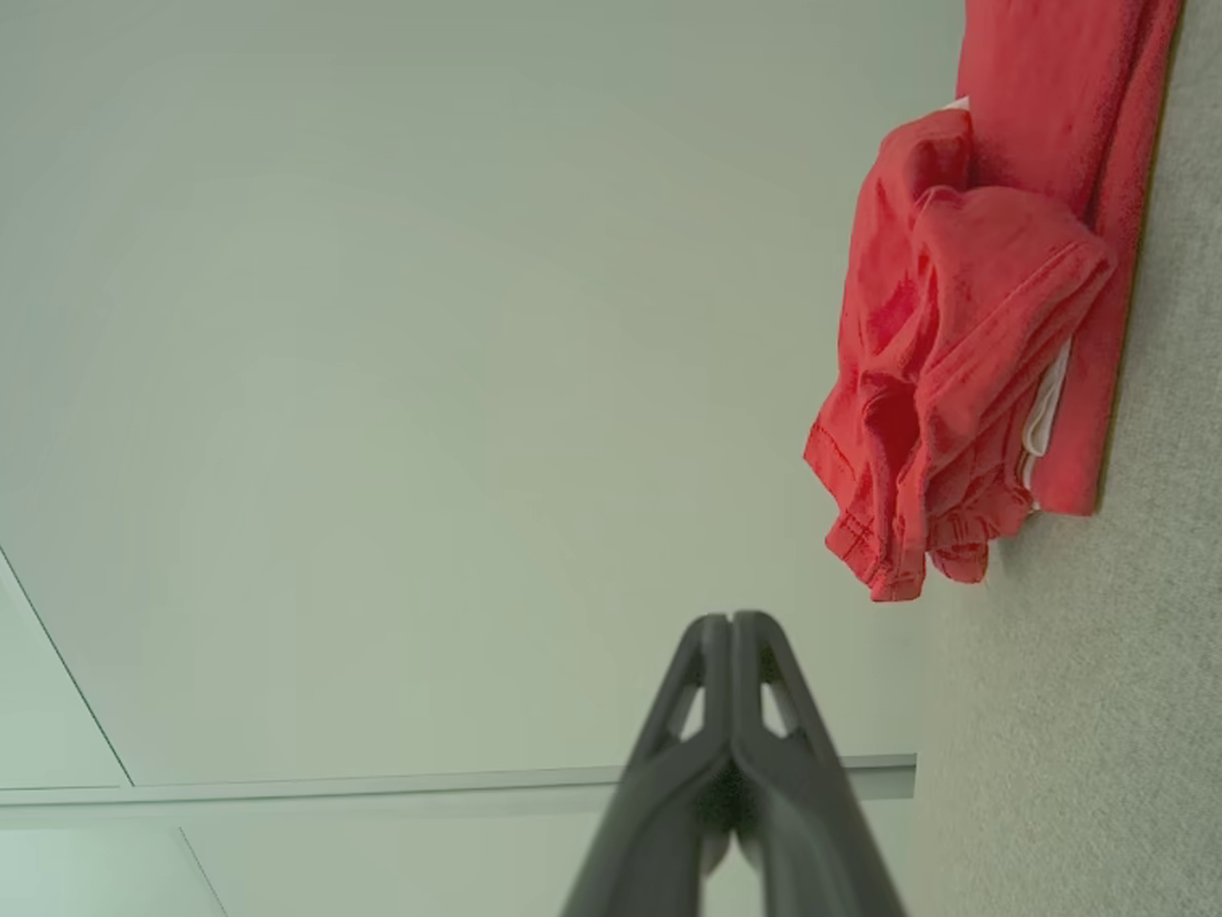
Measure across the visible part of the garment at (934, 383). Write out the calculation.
Actual size ≈ 14.2 cm
Opposite edges: (867, 582), (1000, 188)
Apparent size = √((1000 − 867)² + (582 − 188)²) = 416 px
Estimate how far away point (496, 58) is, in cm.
55.2
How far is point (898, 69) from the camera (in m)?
0.564
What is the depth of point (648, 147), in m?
0.590
